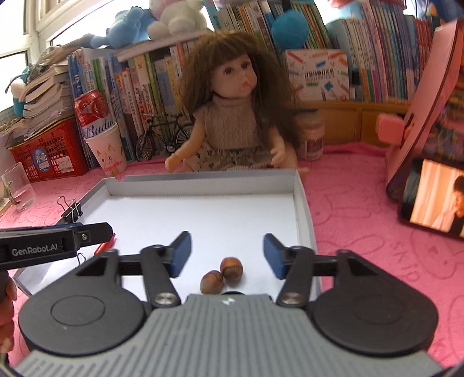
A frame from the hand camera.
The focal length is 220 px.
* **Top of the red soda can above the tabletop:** 17.2 cm
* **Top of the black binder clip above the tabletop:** 3.9 cm
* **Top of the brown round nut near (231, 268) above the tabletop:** 1.8 cm
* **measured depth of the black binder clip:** 24.3 cm
